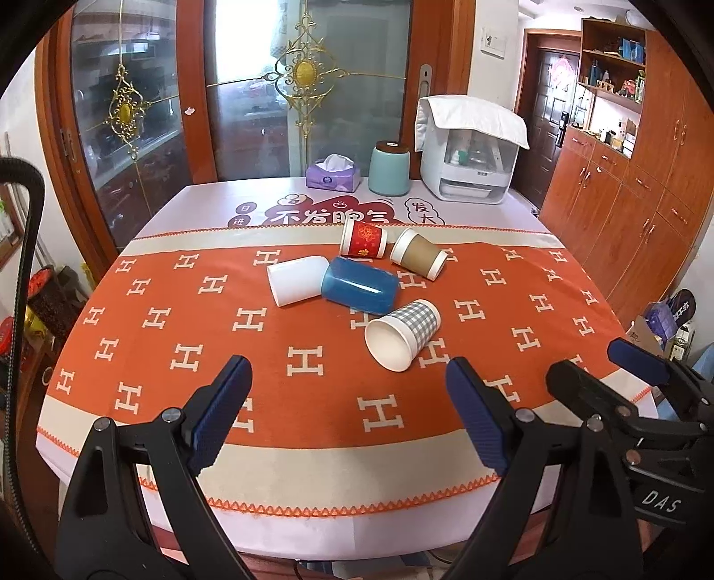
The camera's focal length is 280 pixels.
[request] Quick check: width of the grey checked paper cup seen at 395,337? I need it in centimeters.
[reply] Roughly 6.2 cm
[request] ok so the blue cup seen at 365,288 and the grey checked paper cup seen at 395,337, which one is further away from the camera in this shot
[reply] The blue cup
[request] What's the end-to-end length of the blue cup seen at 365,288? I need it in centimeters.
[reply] Roughly 10.4 cm
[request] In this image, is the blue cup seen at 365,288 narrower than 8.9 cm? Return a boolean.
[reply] True
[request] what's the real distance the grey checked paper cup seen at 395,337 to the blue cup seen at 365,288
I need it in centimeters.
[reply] Roughly 9.1 cm
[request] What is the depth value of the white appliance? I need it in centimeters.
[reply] Roughly 61.4 cm
